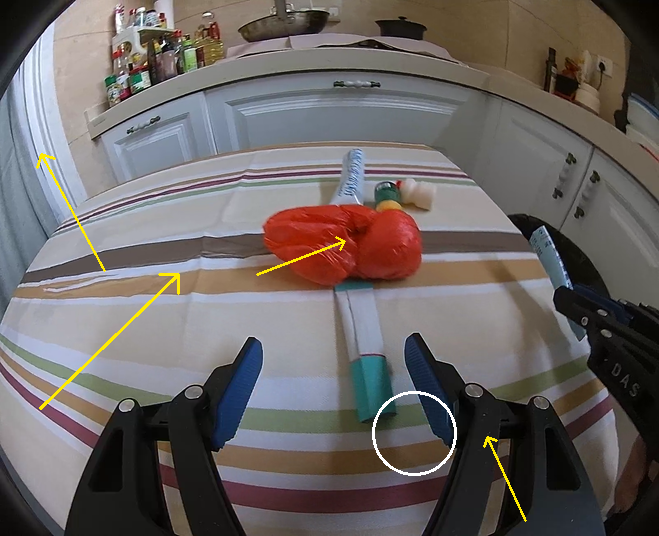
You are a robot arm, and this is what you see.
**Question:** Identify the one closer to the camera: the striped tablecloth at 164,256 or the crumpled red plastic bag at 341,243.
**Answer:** The crumpled red plastic bag

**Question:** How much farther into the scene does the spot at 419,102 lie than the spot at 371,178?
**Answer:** 280 mm

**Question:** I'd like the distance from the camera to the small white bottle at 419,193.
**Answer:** 213 mm

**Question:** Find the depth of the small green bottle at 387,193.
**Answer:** 203 mm

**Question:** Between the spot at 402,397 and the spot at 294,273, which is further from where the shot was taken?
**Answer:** The spot at 294,273

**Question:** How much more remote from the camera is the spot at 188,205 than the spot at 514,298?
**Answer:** 96 mm

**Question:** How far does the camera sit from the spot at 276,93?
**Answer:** 504 mm

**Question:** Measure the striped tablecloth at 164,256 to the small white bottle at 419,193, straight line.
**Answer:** 237 mm

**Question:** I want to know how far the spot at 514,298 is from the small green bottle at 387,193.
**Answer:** 133 mm

